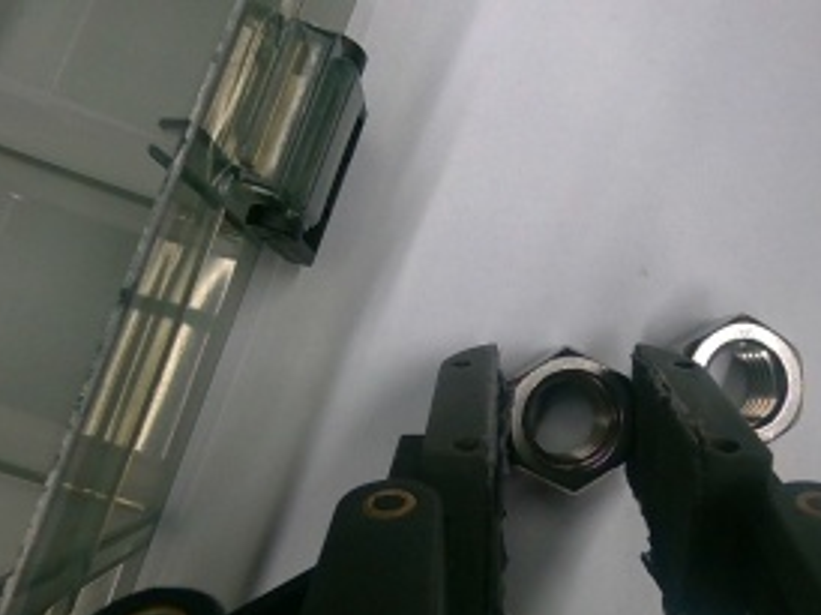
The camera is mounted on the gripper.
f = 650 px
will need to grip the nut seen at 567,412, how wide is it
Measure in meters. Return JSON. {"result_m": 0.017}
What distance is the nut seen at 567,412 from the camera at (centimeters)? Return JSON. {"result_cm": 10.4}
